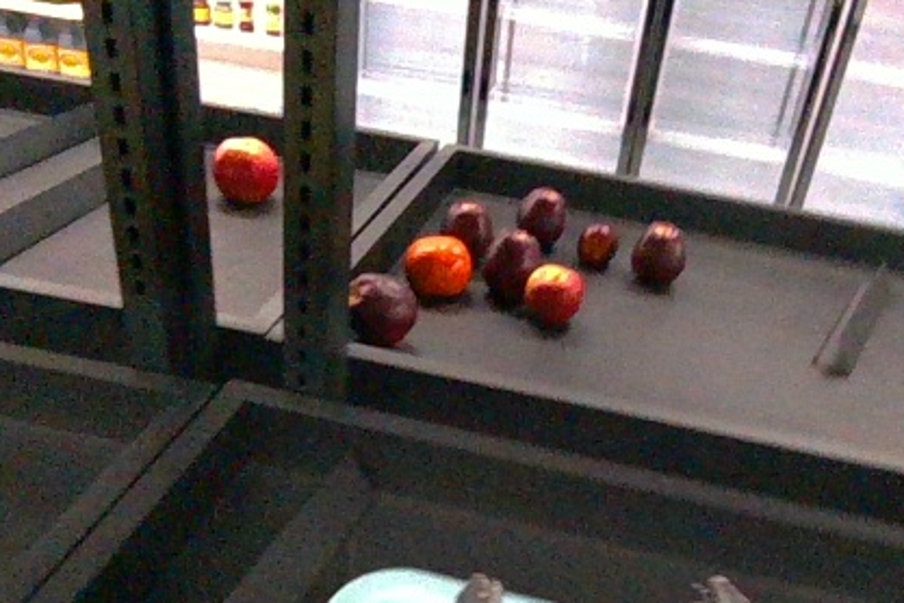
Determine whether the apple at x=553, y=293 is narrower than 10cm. Yep.
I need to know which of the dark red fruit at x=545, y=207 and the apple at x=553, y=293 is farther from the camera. The dark red fruit.
